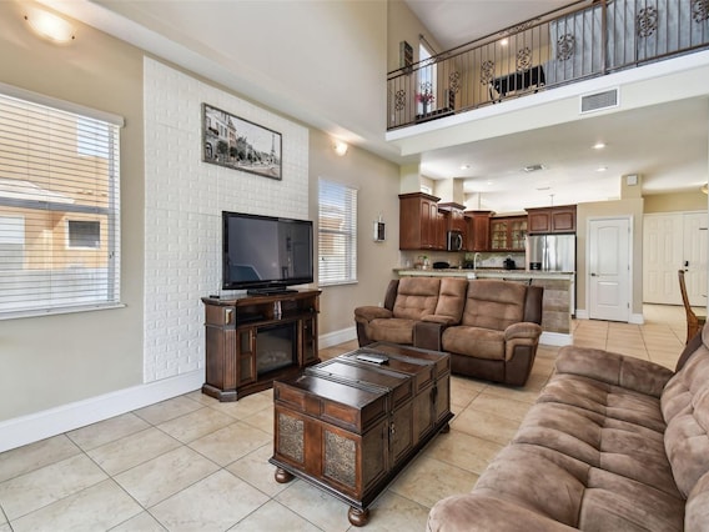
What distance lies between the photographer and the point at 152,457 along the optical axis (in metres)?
2.17

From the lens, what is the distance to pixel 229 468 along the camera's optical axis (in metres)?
2.07

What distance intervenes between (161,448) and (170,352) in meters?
1.04

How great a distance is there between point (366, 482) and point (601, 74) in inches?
195

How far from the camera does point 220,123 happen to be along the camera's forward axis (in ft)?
11.4

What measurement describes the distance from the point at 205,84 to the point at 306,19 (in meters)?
1.68

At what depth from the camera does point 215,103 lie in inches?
136

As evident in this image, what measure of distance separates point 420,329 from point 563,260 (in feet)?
18.8

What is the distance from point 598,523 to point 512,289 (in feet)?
10.2

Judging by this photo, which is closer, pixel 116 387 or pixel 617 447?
pixel 617 447

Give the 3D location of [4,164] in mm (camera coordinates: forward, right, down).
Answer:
(2209, -2348, -681)

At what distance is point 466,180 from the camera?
7731 millimetres

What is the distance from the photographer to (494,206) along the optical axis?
35.5 ft

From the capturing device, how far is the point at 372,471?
1741mm

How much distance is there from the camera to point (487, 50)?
822 centimetres

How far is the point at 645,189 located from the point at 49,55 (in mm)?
10857

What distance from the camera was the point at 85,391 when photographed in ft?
8.47

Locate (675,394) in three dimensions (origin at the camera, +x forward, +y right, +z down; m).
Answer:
(1.83, 1.61, 0.65)

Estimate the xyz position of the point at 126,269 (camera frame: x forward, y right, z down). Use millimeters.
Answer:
(2802, -1906, 27)

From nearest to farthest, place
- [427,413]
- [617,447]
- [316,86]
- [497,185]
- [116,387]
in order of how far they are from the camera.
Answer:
[617,447] → [427,413] → [116,387] → [316,86] → [497,185]

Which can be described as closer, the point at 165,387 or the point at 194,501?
the point at 194,501

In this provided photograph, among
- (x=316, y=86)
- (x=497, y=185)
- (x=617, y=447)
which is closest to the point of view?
(x=617, y=447)

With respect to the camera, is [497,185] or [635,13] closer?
[635,13]
